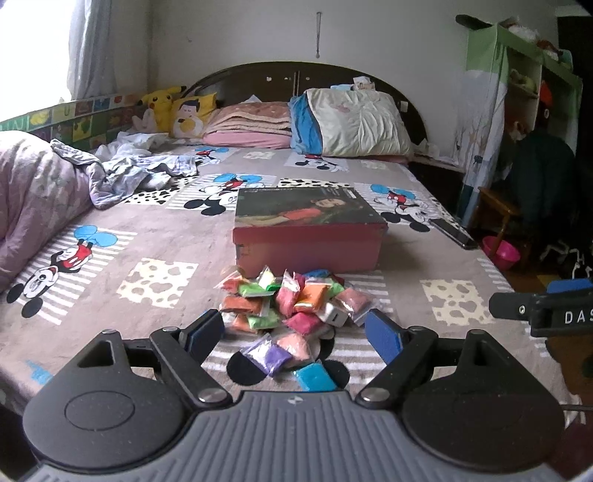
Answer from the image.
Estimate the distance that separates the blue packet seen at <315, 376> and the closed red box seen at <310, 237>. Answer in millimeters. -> 243 mm.
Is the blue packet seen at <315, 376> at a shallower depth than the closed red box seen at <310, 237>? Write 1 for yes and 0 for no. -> 1
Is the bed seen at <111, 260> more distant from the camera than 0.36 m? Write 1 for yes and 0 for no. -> 1
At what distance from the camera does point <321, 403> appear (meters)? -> 0.058 m.
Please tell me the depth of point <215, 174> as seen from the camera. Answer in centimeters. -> 106.2 cm.
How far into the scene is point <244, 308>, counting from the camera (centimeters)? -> 39.2 cm.
